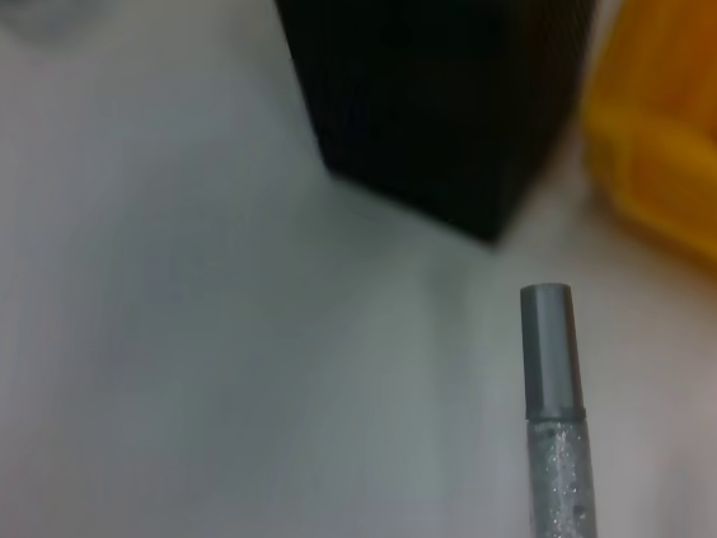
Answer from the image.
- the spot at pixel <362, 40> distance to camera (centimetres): 20.7
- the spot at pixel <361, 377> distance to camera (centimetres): 25.7
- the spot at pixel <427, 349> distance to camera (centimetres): 25.8
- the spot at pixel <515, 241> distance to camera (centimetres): 27.1
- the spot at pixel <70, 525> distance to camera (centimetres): 24.8
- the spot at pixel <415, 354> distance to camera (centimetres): 25.8
